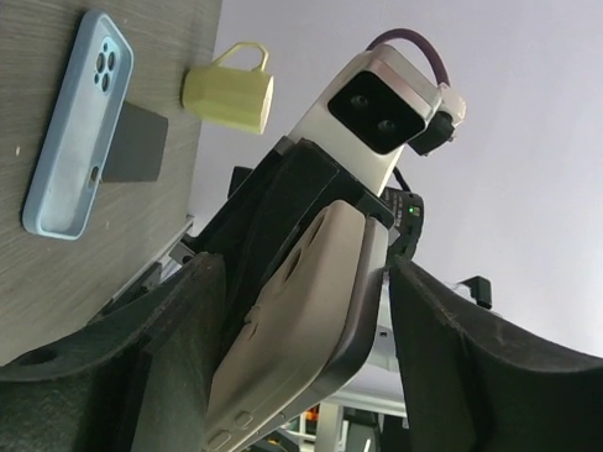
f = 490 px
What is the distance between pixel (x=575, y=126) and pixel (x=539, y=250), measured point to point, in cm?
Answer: Best guess: 22.9cm.
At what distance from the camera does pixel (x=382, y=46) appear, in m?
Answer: 0.220m.
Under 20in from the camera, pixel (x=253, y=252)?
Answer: yes
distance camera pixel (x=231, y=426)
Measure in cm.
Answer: 13.6cm, roughly.
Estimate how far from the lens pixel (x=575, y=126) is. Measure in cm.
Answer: 81.2cm or so.
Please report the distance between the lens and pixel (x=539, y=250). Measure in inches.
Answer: Looks like 34.5in.
